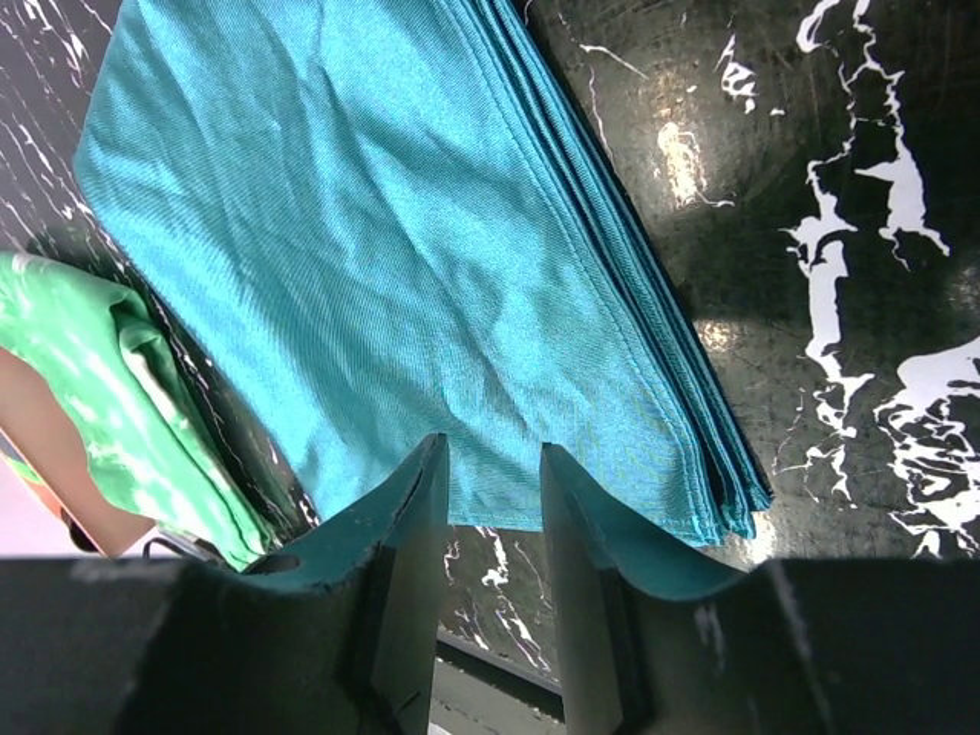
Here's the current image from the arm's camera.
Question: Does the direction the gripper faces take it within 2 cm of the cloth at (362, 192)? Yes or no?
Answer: No

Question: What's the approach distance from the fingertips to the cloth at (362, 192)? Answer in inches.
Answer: 3.6

